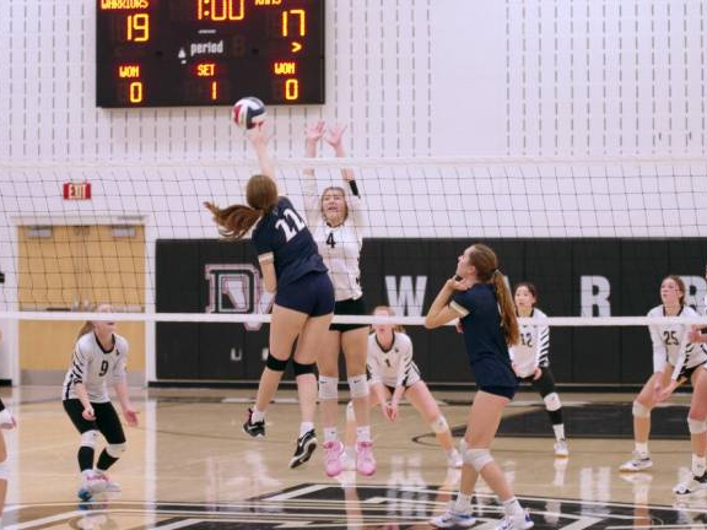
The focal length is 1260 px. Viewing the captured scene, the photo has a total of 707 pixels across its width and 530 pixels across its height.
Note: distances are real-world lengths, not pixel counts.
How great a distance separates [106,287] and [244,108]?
12.4m

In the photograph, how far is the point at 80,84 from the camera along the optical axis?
66.8ft

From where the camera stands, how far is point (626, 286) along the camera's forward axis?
749 inches

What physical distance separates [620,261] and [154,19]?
7.83 meters

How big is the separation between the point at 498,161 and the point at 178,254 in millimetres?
11202

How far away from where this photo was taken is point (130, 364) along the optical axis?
20.9 m

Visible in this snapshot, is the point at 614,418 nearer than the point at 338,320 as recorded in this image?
No

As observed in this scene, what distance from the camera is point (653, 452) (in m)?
12.8

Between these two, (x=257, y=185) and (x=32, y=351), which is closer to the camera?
(x=257, y=185)

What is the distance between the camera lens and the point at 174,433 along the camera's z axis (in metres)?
14.6

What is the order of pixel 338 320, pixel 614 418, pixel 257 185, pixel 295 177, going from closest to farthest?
1. pixel 257 185
2. pixel 338 320
3. pixel 614 418
4. pixel 295 177

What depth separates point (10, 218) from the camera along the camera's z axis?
20.8 m

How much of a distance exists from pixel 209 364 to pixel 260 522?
11.7 metres

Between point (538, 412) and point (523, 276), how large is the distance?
10.2 ft

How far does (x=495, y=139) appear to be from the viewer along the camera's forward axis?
1929 cm

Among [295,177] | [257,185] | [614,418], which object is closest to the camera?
[257,185]

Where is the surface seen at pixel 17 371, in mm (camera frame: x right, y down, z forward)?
(-5655, 1789, 21201)

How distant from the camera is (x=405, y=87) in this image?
64.2 ft

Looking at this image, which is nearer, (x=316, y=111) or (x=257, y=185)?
(x=257, y=185)

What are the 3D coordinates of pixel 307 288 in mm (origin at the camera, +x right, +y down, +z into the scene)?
(-295, 154, 8091)

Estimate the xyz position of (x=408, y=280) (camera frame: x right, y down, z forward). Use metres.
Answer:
(0.85, 0.24, 19.57)

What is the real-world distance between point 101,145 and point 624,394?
9.11 meters

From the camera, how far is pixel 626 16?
18.9 meters
